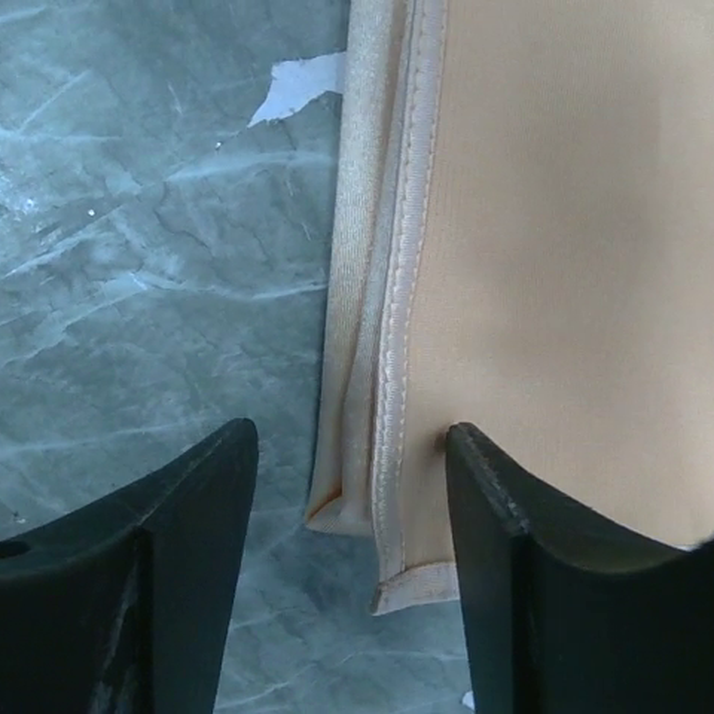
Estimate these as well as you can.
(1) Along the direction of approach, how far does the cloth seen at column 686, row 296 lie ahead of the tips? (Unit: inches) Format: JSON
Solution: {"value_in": 1.4}
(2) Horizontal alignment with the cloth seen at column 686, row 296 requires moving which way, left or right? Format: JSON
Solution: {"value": "right"}
